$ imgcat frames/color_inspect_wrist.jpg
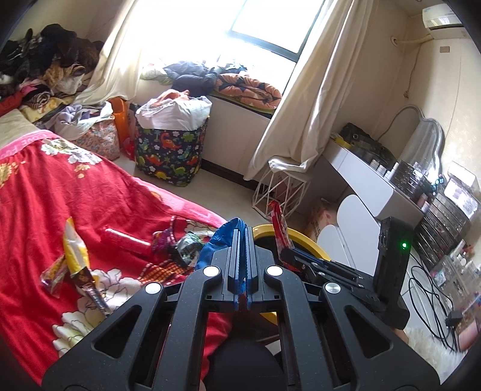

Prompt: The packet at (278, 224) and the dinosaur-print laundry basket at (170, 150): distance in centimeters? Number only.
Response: 106.1

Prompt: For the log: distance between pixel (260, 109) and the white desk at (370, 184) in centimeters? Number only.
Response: 100.8

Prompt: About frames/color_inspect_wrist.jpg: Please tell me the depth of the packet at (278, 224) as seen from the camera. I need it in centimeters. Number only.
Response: 23.9

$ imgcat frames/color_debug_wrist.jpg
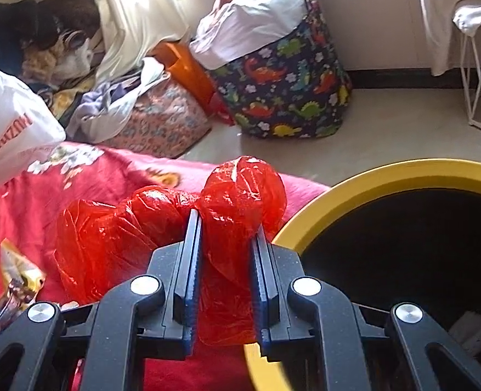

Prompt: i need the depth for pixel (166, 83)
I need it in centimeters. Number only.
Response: 151.5

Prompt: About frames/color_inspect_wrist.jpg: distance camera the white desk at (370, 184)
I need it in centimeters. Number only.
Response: 67.5

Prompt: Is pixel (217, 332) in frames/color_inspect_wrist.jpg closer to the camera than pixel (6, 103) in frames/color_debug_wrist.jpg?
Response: Nope.

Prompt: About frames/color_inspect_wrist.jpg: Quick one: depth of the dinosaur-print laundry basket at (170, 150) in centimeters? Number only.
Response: 112.1

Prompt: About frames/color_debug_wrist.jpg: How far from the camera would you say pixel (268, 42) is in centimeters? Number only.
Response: 103.7

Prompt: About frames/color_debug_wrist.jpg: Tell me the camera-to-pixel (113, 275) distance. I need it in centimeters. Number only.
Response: 13.3

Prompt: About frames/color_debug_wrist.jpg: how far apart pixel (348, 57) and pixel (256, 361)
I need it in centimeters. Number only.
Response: 144.2

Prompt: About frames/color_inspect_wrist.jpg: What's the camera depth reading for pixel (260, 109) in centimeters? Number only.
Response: 136.3

